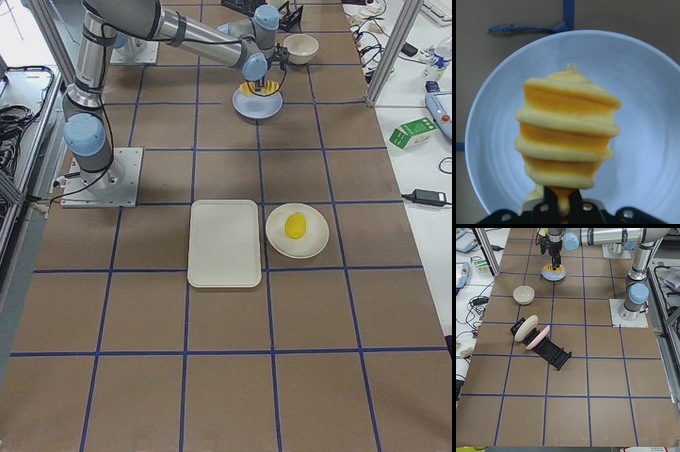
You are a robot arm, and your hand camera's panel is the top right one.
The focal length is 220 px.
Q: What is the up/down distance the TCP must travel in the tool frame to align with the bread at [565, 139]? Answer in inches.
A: Up 1.9 inches
